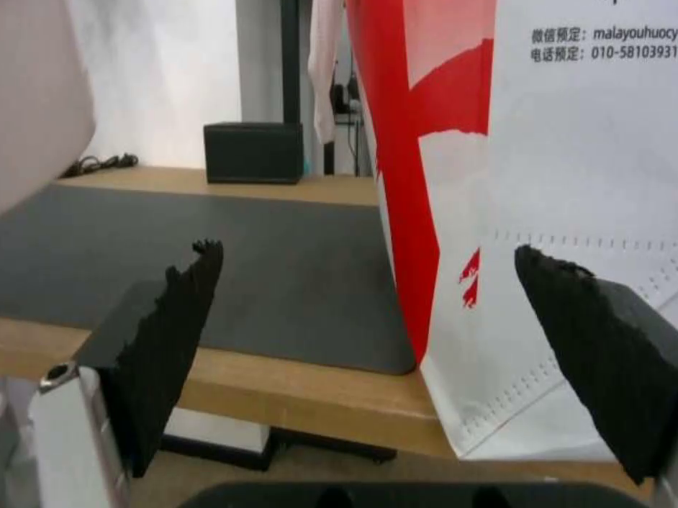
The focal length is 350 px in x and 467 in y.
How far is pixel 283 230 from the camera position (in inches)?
19.63

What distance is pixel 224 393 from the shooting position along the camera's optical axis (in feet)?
0.770

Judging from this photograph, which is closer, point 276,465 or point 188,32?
point 188,32

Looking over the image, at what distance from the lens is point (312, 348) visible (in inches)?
10.49

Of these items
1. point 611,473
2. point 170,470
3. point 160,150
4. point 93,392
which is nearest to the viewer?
point 93,392

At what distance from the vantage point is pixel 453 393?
192mm

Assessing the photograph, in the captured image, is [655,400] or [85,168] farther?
[85,168]

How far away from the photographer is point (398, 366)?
24.7 centimetres

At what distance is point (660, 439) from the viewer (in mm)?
73

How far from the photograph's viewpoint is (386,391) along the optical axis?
228 mm

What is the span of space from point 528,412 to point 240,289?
0.857 feet

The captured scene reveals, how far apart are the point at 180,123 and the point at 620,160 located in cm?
97.6

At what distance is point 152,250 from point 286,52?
66.4cm

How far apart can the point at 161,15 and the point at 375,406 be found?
3.143 feet

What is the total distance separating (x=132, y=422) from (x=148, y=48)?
1022mm

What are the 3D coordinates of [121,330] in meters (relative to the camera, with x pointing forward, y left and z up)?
(0.085, 0.053, -0.014)

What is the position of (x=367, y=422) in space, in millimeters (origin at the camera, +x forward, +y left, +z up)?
(217, -18, -79)

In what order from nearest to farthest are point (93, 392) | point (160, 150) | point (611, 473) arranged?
1. point (93, 392)
2. point (611, 473)
3. point (160, 150)

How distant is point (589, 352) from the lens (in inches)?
3.50

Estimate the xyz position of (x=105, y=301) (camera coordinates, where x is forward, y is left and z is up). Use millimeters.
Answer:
(333, 225, -34)

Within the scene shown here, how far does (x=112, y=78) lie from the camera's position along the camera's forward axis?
93.1cm

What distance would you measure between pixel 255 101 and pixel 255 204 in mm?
439

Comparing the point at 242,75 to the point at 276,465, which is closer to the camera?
the point at 242,75
